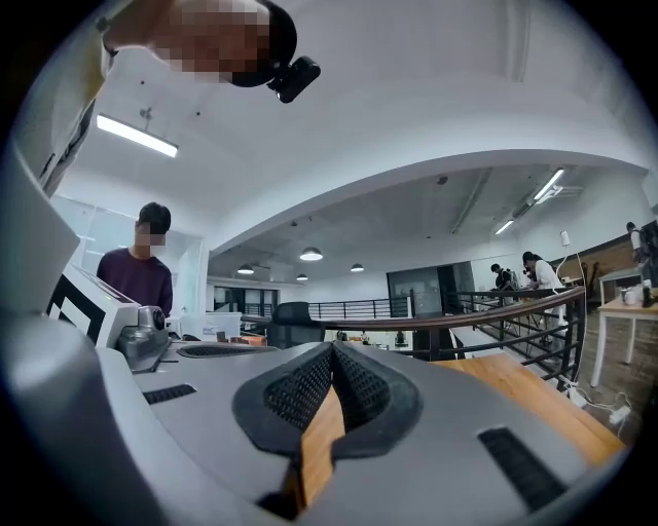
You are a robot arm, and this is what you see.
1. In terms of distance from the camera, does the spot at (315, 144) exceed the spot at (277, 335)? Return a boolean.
True
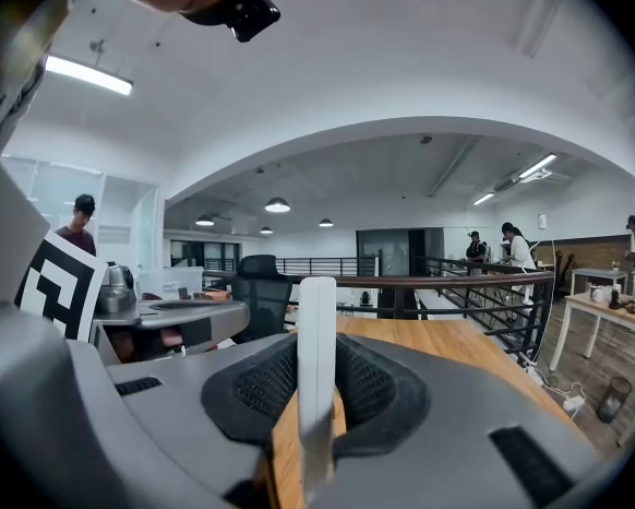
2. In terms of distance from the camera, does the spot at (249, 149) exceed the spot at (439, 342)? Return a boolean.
True
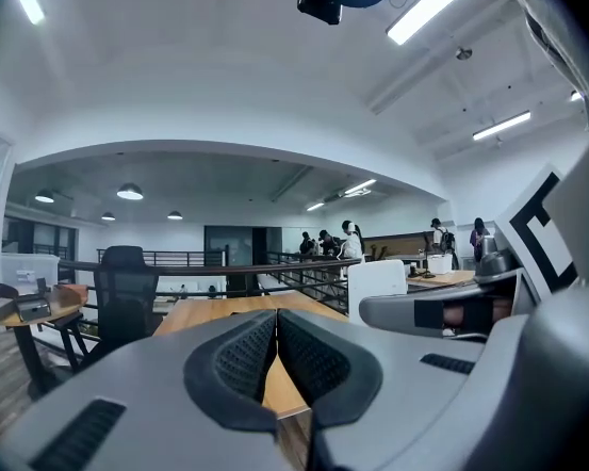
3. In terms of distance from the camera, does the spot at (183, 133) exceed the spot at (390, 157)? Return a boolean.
False
